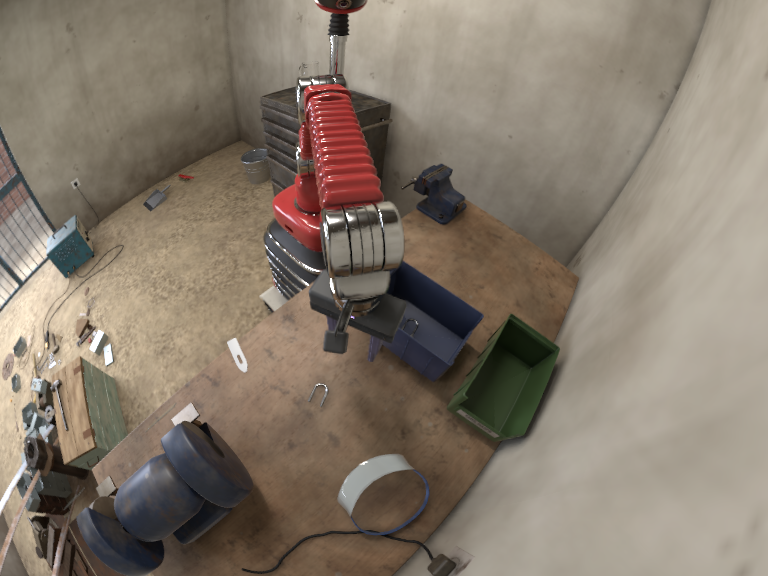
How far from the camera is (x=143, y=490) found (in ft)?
0.87

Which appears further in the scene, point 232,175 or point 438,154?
point 232,175

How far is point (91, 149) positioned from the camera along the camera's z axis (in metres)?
1.50

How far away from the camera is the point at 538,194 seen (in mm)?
1204

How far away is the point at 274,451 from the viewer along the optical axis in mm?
505

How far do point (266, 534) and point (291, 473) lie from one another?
0.15 meters

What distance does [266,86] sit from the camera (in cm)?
201.6

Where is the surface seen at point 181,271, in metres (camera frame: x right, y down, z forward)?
(-1.471, -0.120, 1.761)

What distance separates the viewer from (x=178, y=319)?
1548 mm

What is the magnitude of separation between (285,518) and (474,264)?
0.83 metres

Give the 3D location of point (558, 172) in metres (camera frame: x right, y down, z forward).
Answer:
(0.778, -0.515, 1.067)

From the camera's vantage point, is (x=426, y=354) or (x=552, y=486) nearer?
(x=552, y=486)

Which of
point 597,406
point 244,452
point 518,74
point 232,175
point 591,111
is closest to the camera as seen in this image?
point 597,406

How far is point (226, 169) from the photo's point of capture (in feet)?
8.31

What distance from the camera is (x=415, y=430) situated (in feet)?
1.86

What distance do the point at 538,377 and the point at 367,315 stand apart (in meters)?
0.47

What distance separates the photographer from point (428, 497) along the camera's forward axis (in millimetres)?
482

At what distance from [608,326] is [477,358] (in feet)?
1.08

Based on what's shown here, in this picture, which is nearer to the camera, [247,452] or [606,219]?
[247,452]

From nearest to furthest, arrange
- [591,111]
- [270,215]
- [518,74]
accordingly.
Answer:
[591,111]
[518,74]
[270,215]

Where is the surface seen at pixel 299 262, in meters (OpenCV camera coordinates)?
(-0.319, -0.096, 1.067)

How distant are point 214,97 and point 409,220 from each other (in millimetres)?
2946

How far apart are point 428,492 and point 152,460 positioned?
1.663 feet
